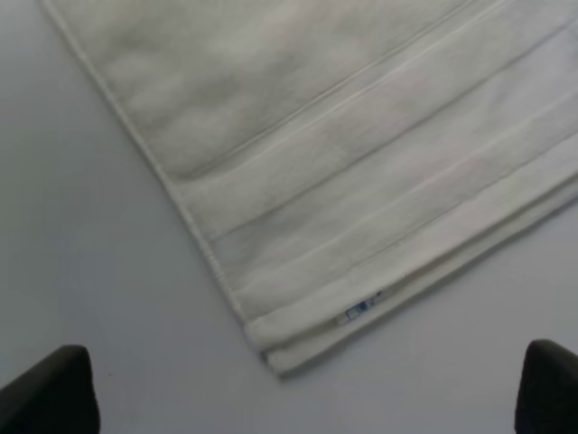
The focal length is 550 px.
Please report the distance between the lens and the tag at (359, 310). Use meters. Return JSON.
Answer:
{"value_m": 0.288}
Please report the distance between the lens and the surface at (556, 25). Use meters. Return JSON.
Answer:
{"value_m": 0.293}
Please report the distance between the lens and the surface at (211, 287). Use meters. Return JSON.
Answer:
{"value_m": 0.294}
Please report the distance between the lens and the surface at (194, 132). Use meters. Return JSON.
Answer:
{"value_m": 0.297}
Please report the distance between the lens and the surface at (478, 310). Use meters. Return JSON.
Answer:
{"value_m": 0.288}
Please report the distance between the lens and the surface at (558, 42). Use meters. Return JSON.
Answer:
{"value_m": 0.293}
